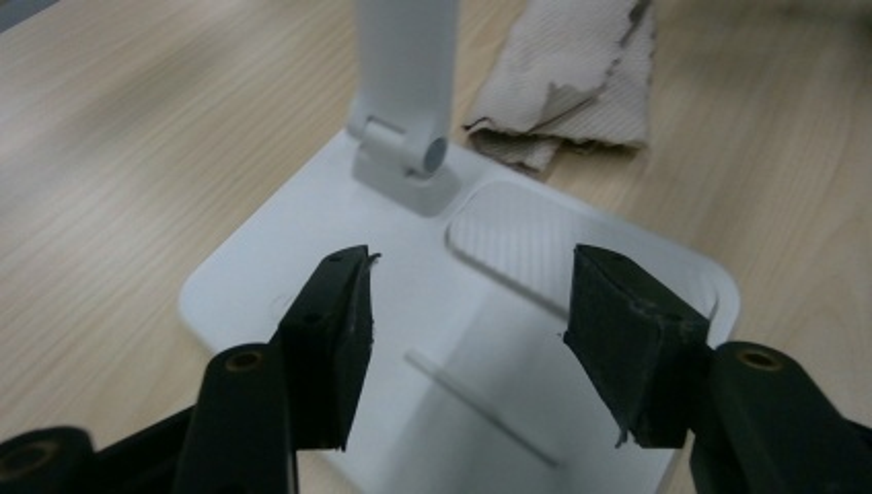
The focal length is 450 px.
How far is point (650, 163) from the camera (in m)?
0.197
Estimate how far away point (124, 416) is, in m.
0.160
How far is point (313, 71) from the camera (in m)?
0.265
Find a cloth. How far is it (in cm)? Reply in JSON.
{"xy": [564, 89], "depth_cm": 20.8}
